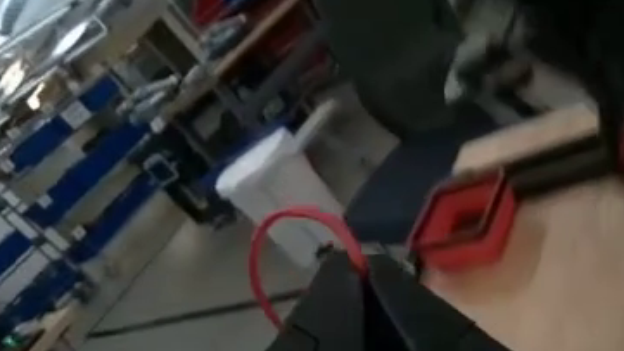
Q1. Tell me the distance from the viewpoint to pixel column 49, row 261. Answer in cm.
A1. It's 486.1 cm away.

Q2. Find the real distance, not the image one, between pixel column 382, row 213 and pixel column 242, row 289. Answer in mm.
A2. I get 1883 mm.

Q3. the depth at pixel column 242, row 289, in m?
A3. Roughly 3.220 m.

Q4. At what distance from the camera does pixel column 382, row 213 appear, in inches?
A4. 59.8 in.

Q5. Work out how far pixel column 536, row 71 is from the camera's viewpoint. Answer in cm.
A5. Depth: 38.0 cm.

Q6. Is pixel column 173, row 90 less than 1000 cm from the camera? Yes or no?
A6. Yes.

